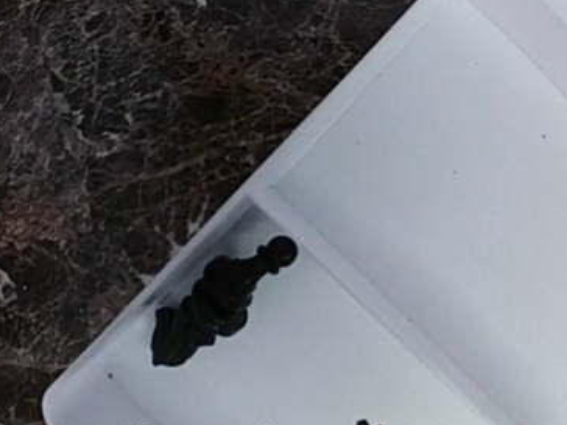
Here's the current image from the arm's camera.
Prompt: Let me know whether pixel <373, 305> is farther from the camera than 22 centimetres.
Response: no

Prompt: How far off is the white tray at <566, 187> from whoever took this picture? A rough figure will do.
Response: about 14 centimetres

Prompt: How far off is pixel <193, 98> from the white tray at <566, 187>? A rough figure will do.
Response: about 11 centimetres

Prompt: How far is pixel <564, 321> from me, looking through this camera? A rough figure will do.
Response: about 14 centimetres

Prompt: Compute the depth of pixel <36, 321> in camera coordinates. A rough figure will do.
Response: about 16 centimetres

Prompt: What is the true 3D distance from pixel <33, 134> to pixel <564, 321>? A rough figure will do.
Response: about 17 centimetres

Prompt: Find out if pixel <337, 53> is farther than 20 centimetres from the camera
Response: no

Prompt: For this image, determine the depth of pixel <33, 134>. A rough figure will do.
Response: about 15 centimetres

